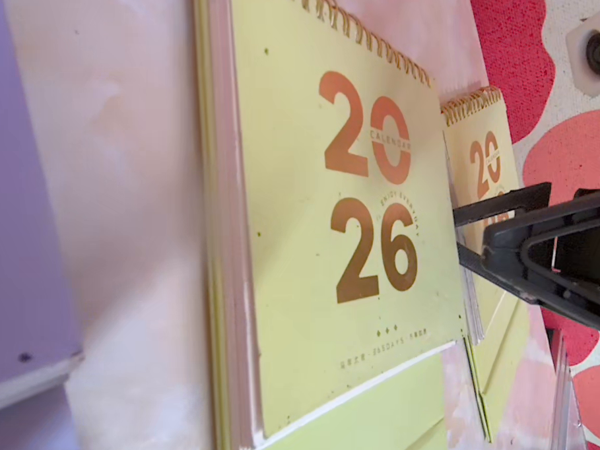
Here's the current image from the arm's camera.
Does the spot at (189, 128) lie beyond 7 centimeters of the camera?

yes

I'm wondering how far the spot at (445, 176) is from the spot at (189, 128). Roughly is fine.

They're about 15 centimeters apart.

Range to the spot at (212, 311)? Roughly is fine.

Estimated at 13 centimeters.

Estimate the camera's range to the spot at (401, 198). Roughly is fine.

It's 20 centimeters away.

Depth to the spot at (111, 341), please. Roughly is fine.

11 centimeters.

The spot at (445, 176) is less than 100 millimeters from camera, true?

no

